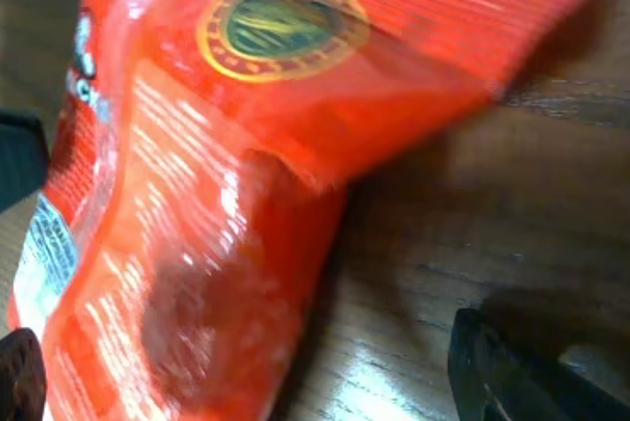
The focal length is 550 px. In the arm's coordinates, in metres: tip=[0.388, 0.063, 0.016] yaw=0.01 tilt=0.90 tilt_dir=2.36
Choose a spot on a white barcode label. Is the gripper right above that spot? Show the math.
White barcode label: pixel (46, 261)
Spot straight below the gripper: (235, 368)
Gap right in the image ≈ -0.056 m
Gap up in the image ≈ 0.018 m
Image right, in the arm's axes = (cos(yaw), sin(yaw)) = (cos(0.01), sin(0.01)) = (1.000, 0.010)
Image up, in the arm's axes = (-sin(yaw), cos(yaw)) = (-0.010, 1.000)
Move = gap right × image right + gap up × image up = -0.056 × (1.000, 0.010) + 0.018 × (-0.010, 1.000) = (-0.056, 0.017) m
Goal = tip + move = (0.388, 0.063) + (-0.056, 0.017) = (0.332, 0.080) m
Distance to move = √((-0.056)² + 0.017²) = 0.059 m
Lined up (within 0.02 m)? 0.059 ≥ 0.02, so no
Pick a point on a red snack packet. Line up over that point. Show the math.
Red snack packet: pixel (312, 17)
Spot straight below the gripper: (235, 368)
Gap right in the image ≈ 0.017 m
Gap up in the image ≈ 0.060 m
Image right, in the arm's axes = (cos(yaw), sin(yaw)) = (cos(0.01), sin(0.01)) = (1.000, 0.010)
Image up, in the arm's axes = (-sin(yaw), cos(yaw)) = (-0.010, 1.000)
Move = gap right × image right + gap up × image up = 0.017 × (1.000, 0.010) + 0.060 × (-0.010, 1.000) = (0.016, 0.060) m
Goal = tip + move = (0.388, 0.063) + (0.016, 0.060) = (0.404, 0.123) m
Distance to move = √(0.016² + 0.060²) = 0.062 m
Already lined up (within 0.02 m)? 0.062 ≥ 0.02, so no
